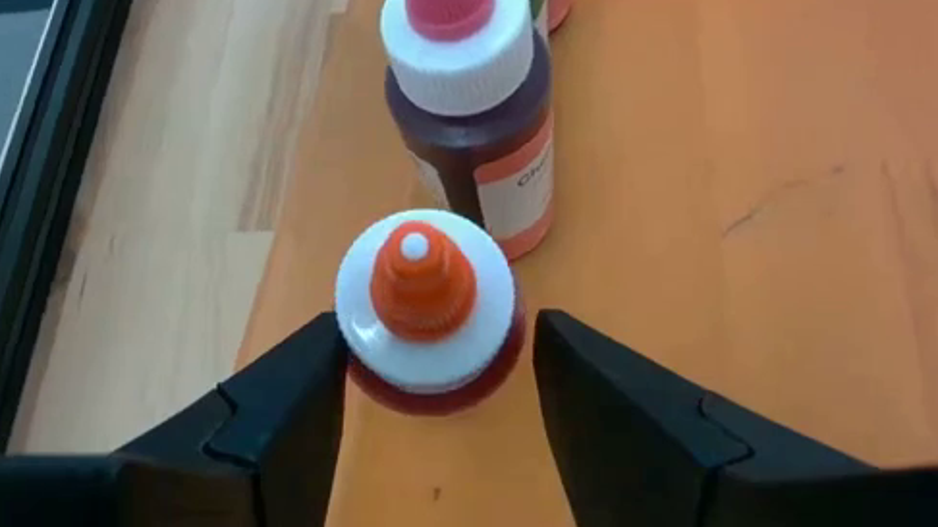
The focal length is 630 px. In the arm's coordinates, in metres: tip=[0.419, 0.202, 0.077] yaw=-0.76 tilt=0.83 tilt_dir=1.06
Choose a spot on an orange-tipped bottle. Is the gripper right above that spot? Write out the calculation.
Orange-tipped bottle: pixel (429, 302)
Going straight down, the gripper lands at: (446, 343)
Gap right in the image ≈ 0.003 m
Gap up in the image ≈ -0.002 m
Image right, in the arm's axes = (cos(yaw), sin(yaw)) = (cos(-0.76), sin(-0.76)) = (0.725, -0.689)
Image up, in the arm's axes = (-sin(yaw), cos(yaw)) = (0.689, 0.725)
Move = gap right · image right + gap up · image up = 0.003 · (0.725, -0.689) + (-0.002) · (0.689, 0.725) = (0.001, -0.004) m
Target = tip + move = (0.419, 0.202) + (0.001, -0.004) = (0.420, 0.198) m
Distance to move = √(0.001² + (-0.004)²) = 0.004 m
Lined up (within 0.02 m)? 0.004 < 0.02, so yes
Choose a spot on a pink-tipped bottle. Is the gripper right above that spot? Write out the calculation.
Pink-tipped bottle: pixel (468, 83)
Going straight down, the gripper lands at: (446, 343)
Gap right in the image ≈ 0.008 m
Gap up in the image ≈ 0.048 m
Image right, in the arm's axes = (cos(yaw), sin(yaw)) = (cos(-0.76), sin(-0.76)) = (0.725, -0.689)
Image up, in the arm's axes = (-sin(yaw), cos(yaw)) = (0.689, 0.725)
Move = gap right · image right + gap up · image up = 0.008 · (0.725, -0.689) + 0.048 · (0.689, 0.725) = (0.039, 0.029) m
Target = tip + move = (0.419, 0.202) + (0.039, 0.029) = (0.458, 0.231) m
Distance to move = √(0.039² + 0.029²) = 0.049 m
Lined up (within 0.02 m)? 0.049 ≥ 0.02, so no
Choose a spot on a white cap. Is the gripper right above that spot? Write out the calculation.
White cap: pixel (419, 365)
Going straight down, the gripper lands at: (446, 343)
Gap right in the image ≈ 0.000 m
Gap up in the image ≈ -0.009 m
Image right, in the arm's axes = (cos(yaw), sin(yaw)) = (cos(-0.76), sin(-0.76)) = (0.725, -0.689)
Image up, in the arm's axes = (-sin(yaw), cos(yaw)) = (0.689, 0.725)
Move = gap right · image right + gap up · image up = 0.000 · (0.725, -0.689) + (-0.009) · (0.689, 0.725) = (-0.006, -0.007) m
Target = tip + move = (0.419, 0.202) + (-0.006, -0.007) = (0.413, 0.195) m
Distance to move = √((-0.006)² + (-0.007)²) = 0.009 m
Lined up (within 0.02 m)? 0.009 < 0.02, so yes
